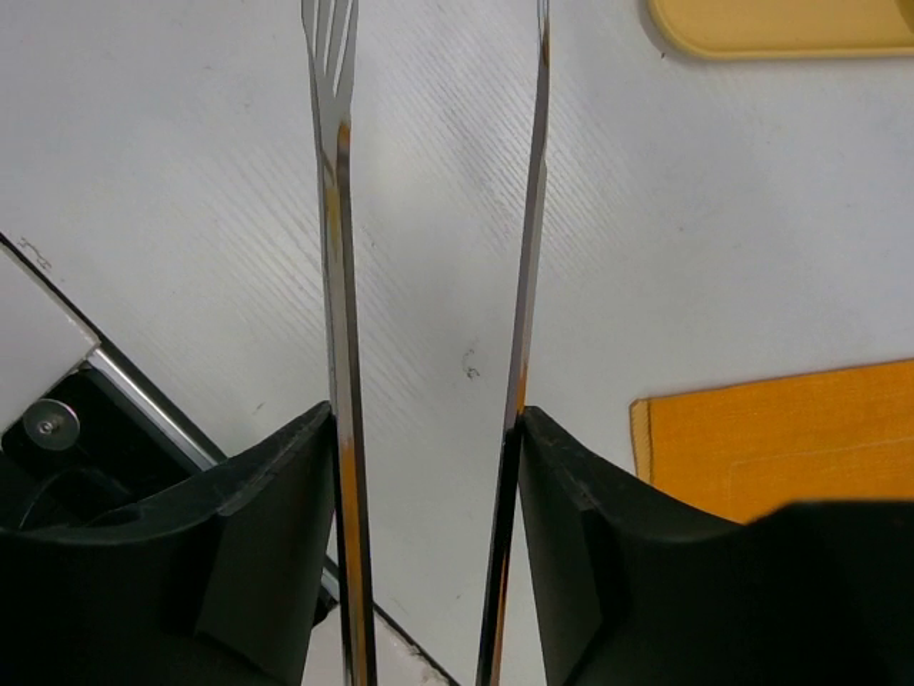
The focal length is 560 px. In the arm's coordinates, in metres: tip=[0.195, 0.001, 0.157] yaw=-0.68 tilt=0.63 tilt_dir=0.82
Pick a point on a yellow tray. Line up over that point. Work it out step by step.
Yellow tray: at (716, 29)
Spot straight below the gripper: (428, 313)
Gap right in the picture ≈ 0.135 m
Gap up in the picture ≈ 0.135 m
Picture right, in the arm's axes = (cos(yaw), sin(yaw)) = (cos(-0.68), sin(-0.68)) = (0.778, -0.629)
Picture up, in the arm's axes = (-sin(yaw), cos(yaw)) = (0.629, 0.778)
Move = gap right · picture right + gap up · picture up = 0.135 · (0.778, -0.629) + 0.135 · (0.629, 0.778) = (0.190, 0.020) m
Target = tip + move = (0.195, 0.001) + (0.190, 0.020) = (0.385, 0.021) m
Distance to move = √(0.190² + 0.020²) = 0.191 m
Lined up already (within 0.02 m)? 0.191 ≥ 0.02, so no
